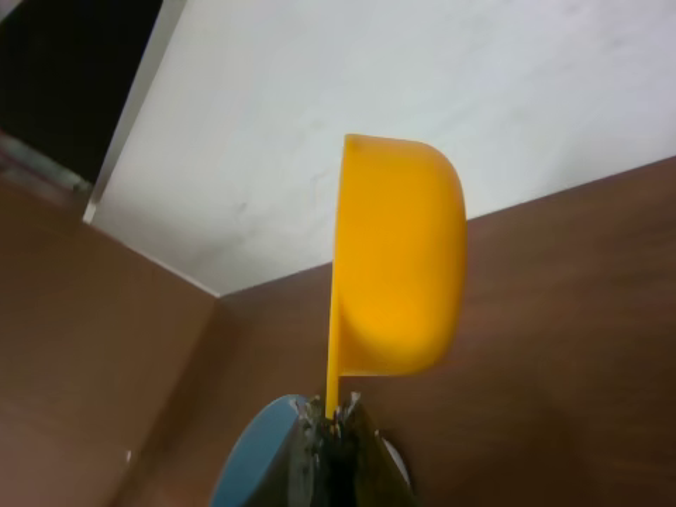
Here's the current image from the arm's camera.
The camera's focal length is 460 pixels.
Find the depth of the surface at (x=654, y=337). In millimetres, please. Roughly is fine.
about 294 millimetres
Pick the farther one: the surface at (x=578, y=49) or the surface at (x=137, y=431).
the surface at (x=137, y=431)
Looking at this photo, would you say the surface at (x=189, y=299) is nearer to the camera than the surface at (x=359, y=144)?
no
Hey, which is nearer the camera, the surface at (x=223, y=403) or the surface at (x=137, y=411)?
the surface at (x=223, y=403)
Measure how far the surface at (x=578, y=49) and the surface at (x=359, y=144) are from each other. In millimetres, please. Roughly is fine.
about 293 millimetres
